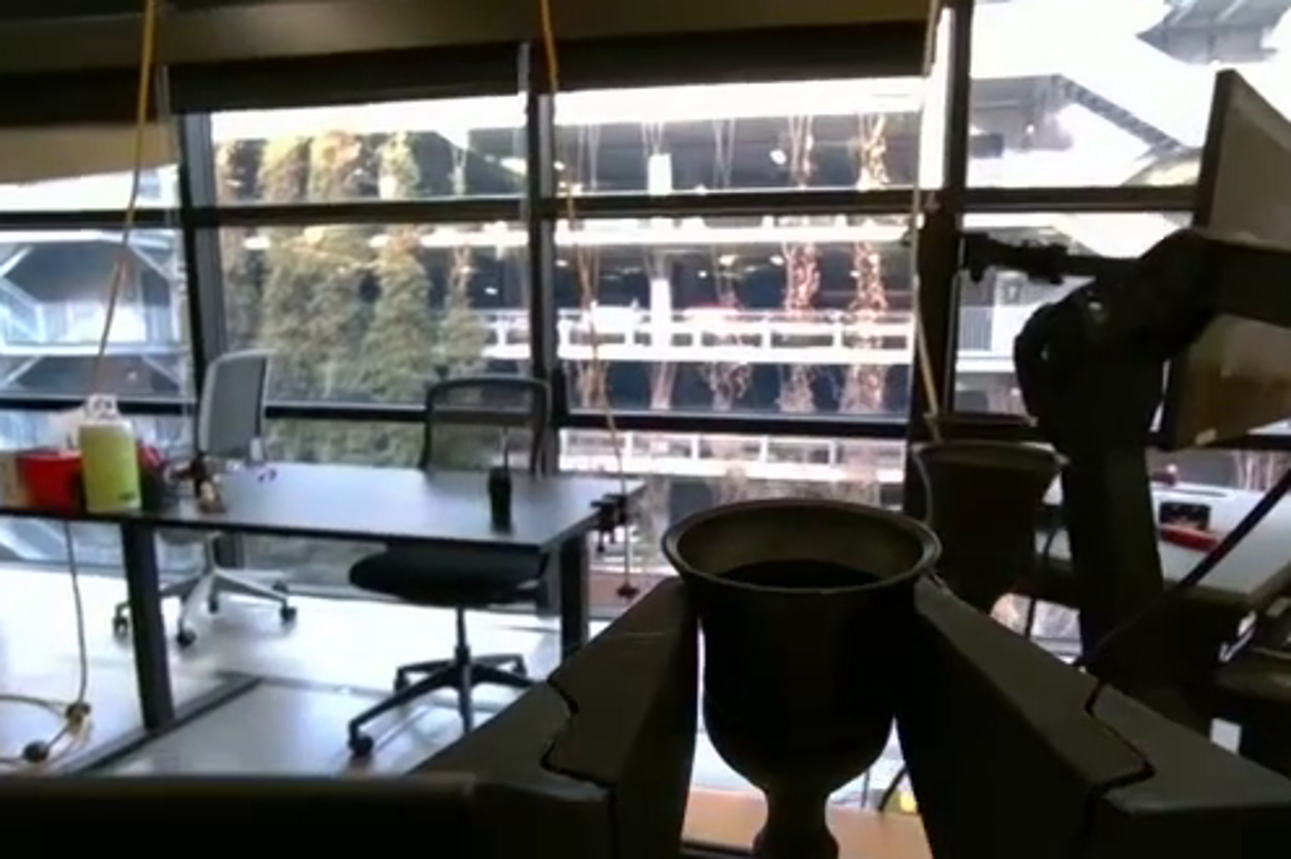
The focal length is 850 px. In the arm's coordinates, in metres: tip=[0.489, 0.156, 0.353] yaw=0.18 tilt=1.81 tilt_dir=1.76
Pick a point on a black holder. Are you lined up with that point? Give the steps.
Black holder: pixel (784, 704)
Going straight down, the gripper lands at: (784, 807)
Gap right in the image ≈ -0.002 m
Gap up in the image ≈ -0.011 m, after correcting for the viewing angle (in raw pixels, the point is above the landing spot)
Image right, in the arm's axes = (cos(yaw), sin(yaw)) = (cos(0.18), sin(0.18)) = (0.984, 0.179)
Image up, in the arm's axes = (-sin(yaw), cos(yaw)) = (-0.179, 0.984)
Move = gap right × image right + gap up × image up = -0.002 × (0.984, 0.179) + (-0.011) × (-0.179, 0.984) = (0.000, -0.011) m
Goal = tip + move = (0.489, 0.156) + (0.000, -0.011) = (0.489, 0.145) m
Distance to move = √(0.000² + (-0.011)²) = 0.011 m
Lined up (within 0.02 m)? 0.011 < 0.02, so yes
